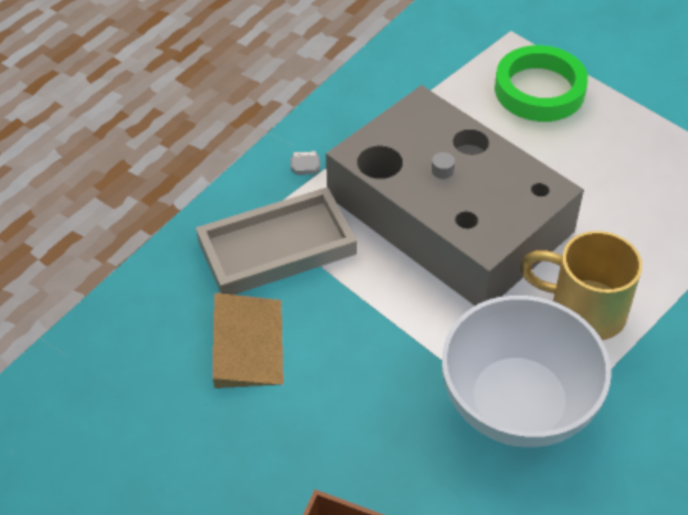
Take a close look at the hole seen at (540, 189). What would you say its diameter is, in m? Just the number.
0.019
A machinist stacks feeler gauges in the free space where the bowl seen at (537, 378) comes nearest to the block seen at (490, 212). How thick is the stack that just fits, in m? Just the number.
0.029
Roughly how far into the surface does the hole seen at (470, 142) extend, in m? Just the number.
0.023
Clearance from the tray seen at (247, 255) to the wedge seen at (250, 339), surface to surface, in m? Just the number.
0.005
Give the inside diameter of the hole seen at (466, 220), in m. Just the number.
0.023
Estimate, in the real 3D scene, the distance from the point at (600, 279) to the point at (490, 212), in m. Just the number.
0.129
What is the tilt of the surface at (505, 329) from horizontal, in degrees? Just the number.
59
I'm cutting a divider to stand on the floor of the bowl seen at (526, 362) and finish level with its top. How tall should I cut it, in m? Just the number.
0.055
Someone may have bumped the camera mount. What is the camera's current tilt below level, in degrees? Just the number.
51
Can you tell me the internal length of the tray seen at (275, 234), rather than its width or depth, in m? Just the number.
0.127
